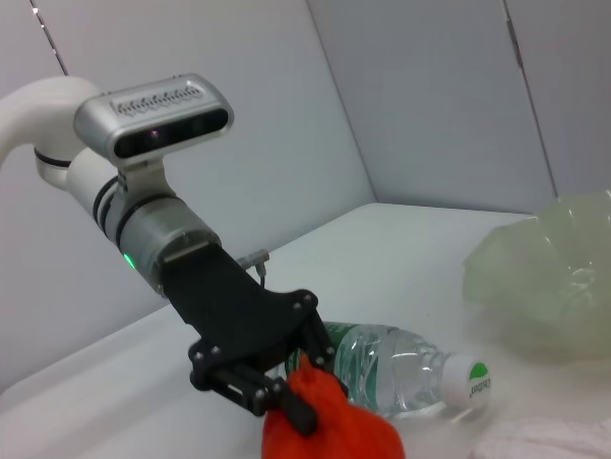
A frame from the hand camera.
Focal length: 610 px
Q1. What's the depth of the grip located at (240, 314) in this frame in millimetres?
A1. 365

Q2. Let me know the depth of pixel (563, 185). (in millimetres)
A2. 631

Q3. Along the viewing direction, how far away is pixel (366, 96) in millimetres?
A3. 899

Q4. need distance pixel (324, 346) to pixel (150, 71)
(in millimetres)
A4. 605

